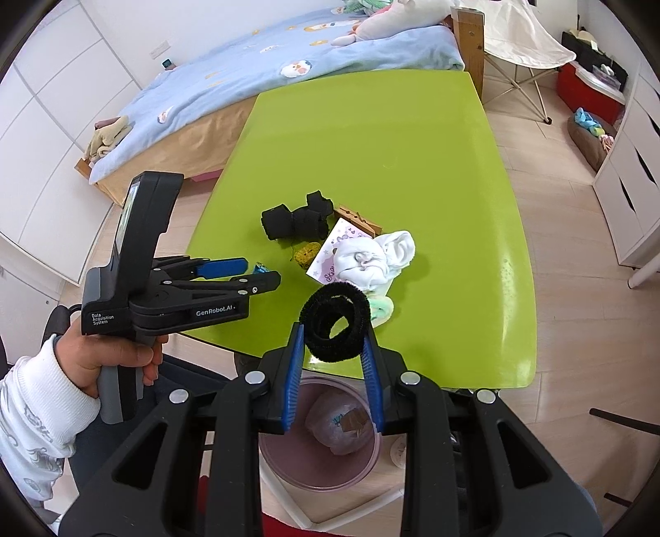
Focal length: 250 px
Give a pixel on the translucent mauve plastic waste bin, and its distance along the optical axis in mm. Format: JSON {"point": [272, 450], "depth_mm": 359}
